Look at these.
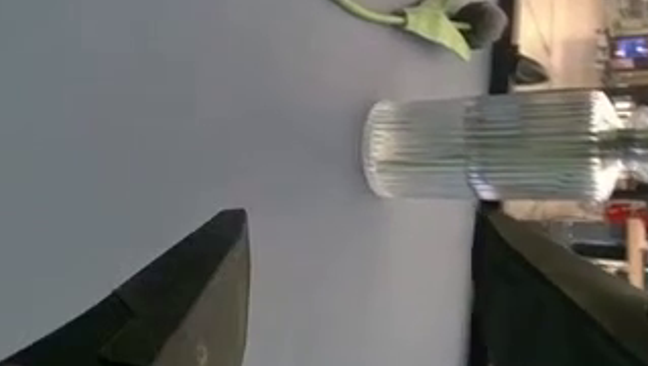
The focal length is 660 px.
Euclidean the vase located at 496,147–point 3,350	9.1 inches
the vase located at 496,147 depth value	12.5 inches
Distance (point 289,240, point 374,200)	3.5 inches
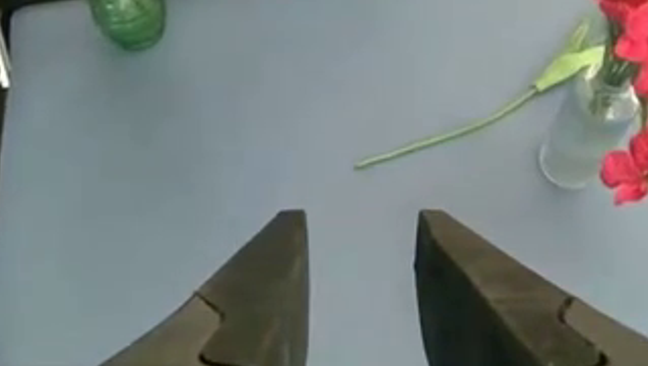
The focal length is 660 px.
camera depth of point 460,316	3.3 inches
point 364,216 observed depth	22.5 inches
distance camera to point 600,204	22.1 inches
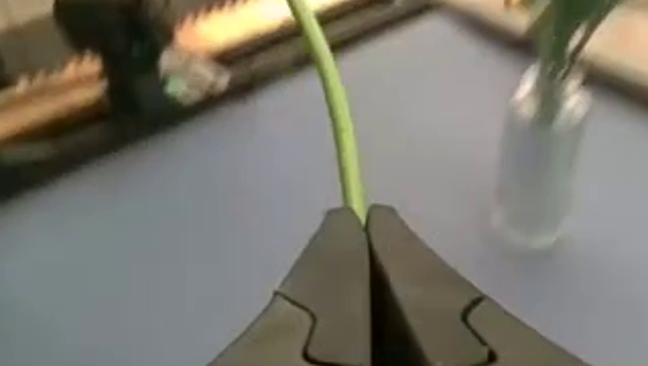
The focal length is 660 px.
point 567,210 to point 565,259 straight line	1.4 inches
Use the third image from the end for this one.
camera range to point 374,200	14.2 inches
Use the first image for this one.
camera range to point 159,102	8.2 inches
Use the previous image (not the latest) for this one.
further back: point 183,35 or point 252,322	point 183,35
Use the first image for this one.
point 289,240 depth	11.2 inches
